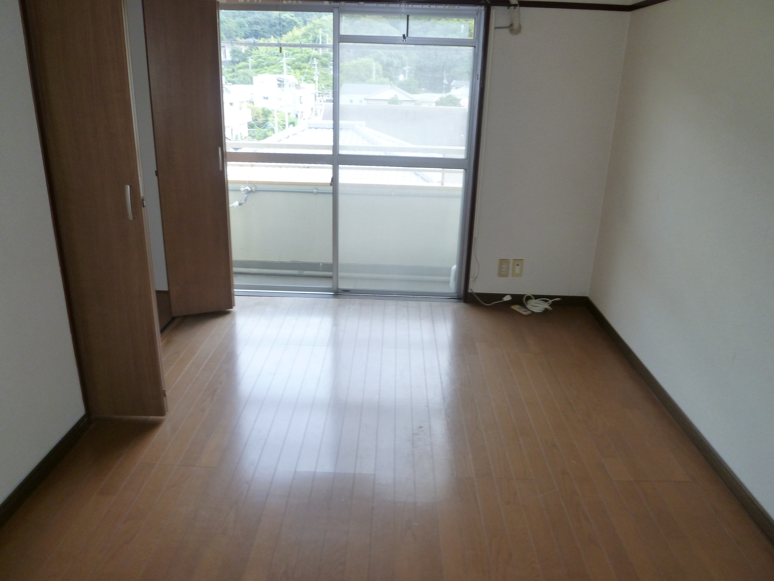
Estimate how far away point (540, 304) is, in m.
3.680
